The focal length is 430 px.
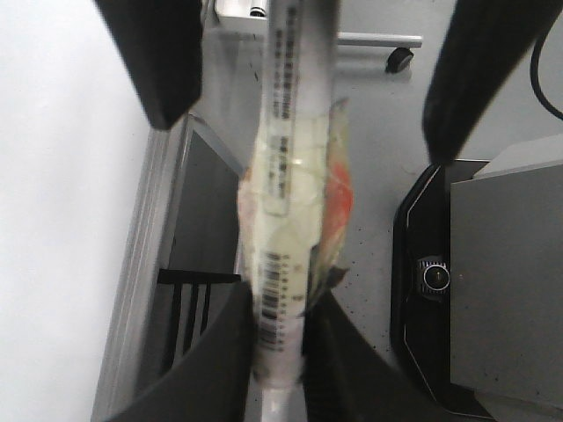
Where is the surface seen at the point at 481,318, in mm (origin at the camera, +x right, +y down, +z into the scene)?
(323, 203, 710)

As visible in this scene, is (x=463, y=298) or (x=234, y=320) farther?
(x=463, y=298)

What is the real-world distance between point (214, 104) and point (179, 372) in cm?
37.6

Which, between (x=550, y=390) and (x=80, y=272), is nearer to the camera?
(x=80, y=272)

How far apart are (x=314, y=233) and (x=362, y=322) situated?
977mm

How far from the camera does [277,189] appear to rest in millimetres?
92

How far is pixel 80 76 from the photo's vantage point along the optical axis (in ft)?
0.741

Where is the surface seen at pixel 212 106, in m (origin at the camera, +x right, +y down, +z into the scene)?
(-0.068, -0.085, 0.424)

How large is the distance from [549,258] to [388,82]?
0.677m

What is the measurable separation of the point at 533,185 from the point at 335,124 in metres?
0.608

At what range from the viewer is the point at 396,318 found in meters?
0.965

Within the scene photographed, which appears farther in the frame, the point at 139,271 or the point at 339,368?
the point at 139,271

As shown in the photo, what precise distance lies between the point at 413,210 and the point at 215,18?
63.5cm

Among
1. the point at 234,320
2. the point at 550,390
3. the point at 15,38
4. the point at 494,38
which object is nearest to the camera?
the point at 494,38

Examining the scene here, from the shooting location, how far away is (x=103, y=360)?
228mm

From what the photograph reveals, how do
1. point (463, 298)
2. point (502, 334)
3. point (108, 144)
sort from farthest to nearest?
point (463, 298) → point (502, 334) → point (108, 144)

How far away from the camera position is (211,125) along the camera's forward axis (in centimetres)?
42.3

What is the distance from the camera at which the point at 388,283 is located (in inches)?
40.02

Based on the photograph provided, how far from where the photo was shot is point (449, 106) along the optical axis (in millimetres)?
79

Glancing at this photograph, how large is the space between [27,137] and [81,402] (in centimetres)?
13.3

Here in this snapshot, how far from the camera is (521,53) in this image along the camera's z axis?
2.80 inches

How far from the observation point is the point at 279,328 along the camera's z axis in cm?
10.1

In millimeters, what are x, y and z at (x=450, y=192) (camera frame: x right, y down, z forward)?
(331, -1, 855)
